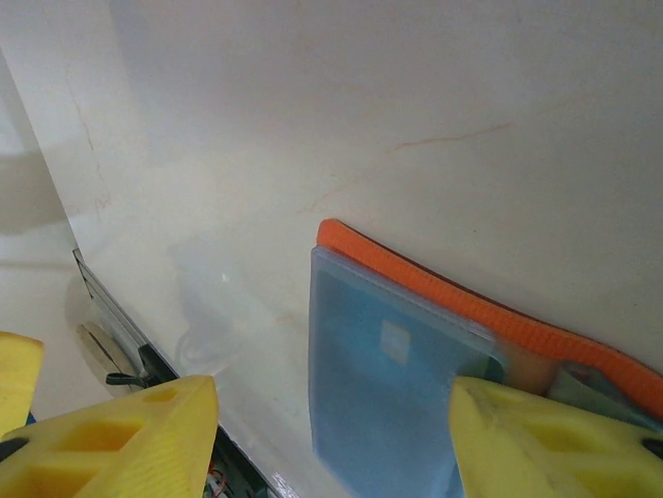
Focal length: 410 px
Relative to the camera, the credit card located at (388, 389) sits at a depth of 11.6 cm.
A string stretched from the spot at (313, 317) to the credit card located at (388, 389) would measure 3.4 cm.
From the viewpoint of this photo, the spot at (132, 47) is 17.3 cm away.
From the viewpoint of this photo, the spot at (507, 313) is 8.5 cm away.
The z-distance from the camera to the spot at (658, 249) is 6.3 cm.
Relative to the camera, the spot at (144, 367) sits at a depth of 40.9 cm.
